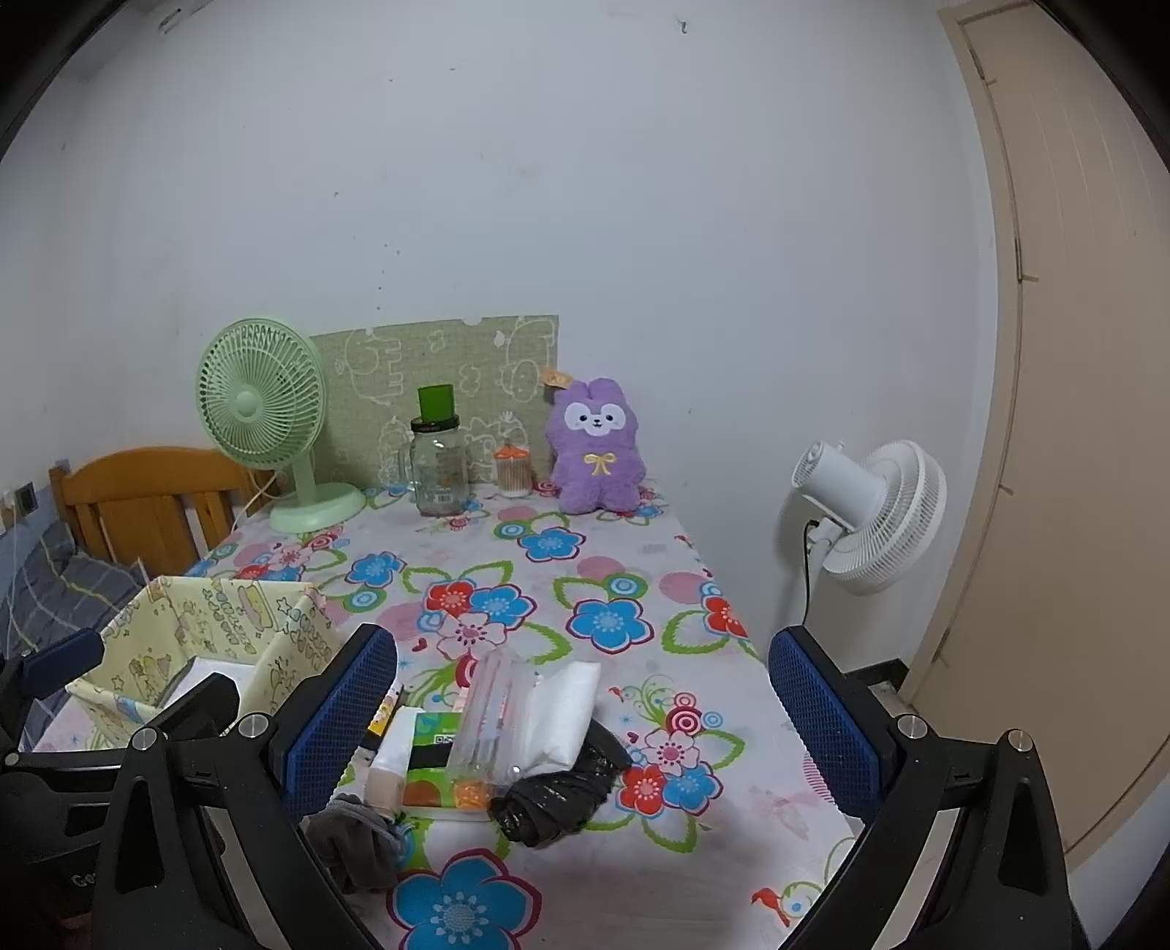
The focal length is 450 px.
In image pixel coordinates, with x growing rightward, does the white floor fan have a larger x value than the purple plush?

yes

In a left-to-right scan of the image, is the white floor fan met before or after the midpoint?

after

